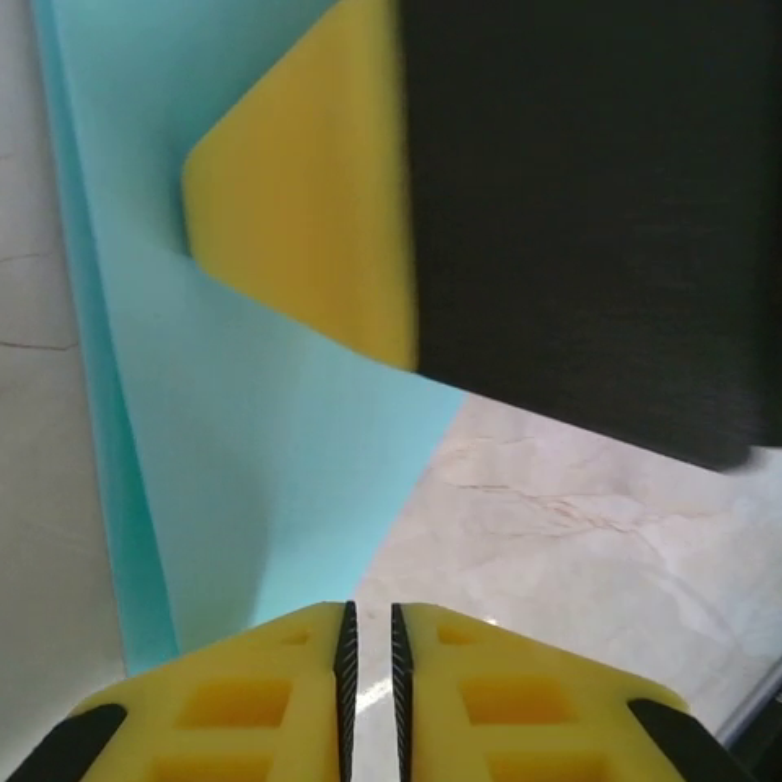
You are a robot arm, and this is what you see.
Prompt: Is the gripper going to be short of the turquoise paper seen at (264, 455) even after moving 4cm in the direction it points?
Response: No.

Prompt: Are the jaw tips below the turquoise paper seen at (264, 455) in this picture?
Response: Yes.

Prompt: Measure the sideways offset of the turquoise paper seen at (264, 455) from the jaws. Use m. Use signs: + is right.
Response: -0.018

